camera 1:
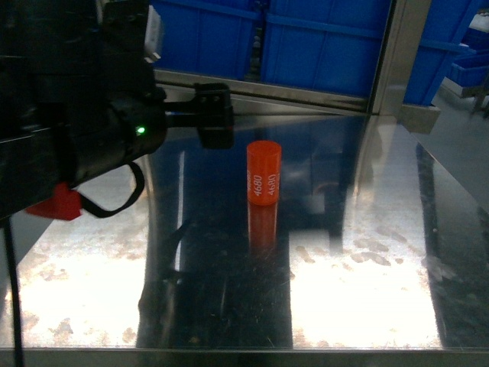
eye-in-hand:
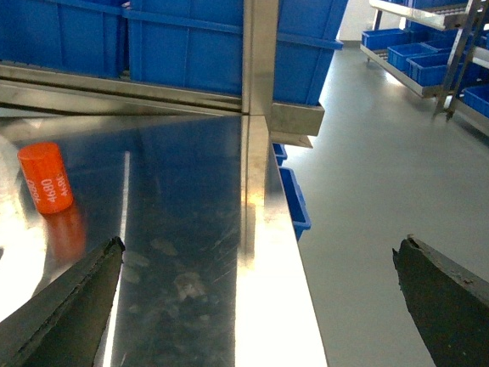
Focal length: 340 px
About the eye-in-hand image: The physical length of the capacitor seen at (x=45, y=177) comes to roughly 9 cm.
